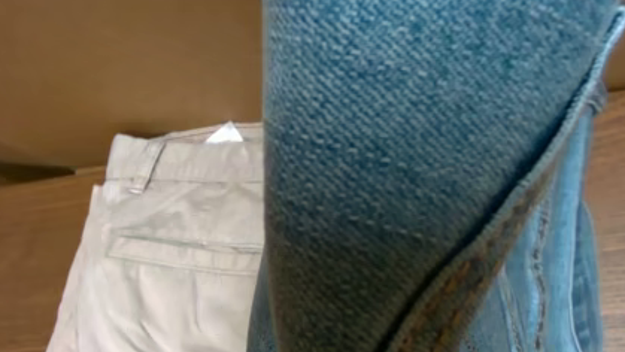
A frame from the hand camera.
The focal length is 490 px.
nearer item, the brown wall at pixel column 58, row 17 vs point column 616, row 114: The brown wall at pixel column 58, row 17
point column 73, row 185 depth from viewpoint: 471 millimetres
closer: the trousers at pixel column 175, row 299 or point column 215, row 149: The trousers at pixel column 175, row 299
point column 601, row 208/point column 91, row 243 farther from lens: Point column 91, row 243
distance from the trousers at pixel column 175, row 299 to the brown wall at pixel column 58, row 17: 195 millimetres
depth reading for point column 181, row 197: 391 millimetres
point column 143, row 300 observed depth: 347 millimetres
